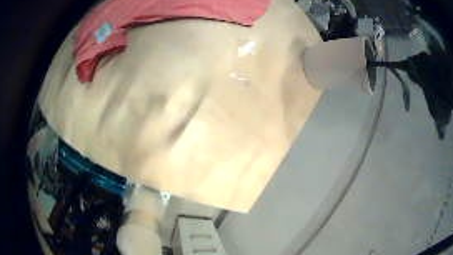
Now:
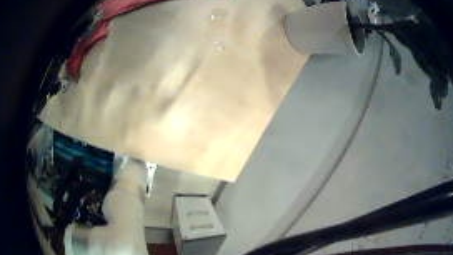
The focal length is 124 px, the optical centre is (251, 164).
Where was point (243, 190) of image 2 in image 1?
[249, 216]
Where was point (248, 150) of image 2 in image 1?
[262, 182]
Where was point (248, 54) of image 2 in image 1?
[268, 87]
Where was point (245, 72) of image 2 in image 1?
[264, 106]
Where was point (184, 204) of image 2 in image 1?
[187, 226]
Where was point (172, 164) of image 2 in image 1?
[186, 194]
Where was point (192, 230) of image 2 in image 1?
[194, 254]
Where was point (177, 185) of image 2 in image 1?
[180, 206]
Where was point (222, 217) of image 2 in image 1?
[225, 241]
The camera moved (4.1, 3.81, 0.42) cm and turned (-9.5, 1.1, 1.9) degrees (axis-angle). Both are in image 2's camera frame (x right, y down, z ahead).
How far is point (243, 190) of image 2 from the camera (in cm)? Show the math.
In image 1: (249, 216)
Lens distortion: small
With the camera's turn undone = (249, 216) rotated by (9.5, -1.1, -1.9) degrees = (248, 193)
Shift in x = 248 - 243 = 5 px, too small to triangulate
Estimated depth ≈ 108.2 cm
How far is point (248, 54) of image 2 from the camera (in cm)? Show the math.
In image 1: (268, 87)
Lens distortion: too large to triangulate
Estimated depth ≈ 27.1 cm
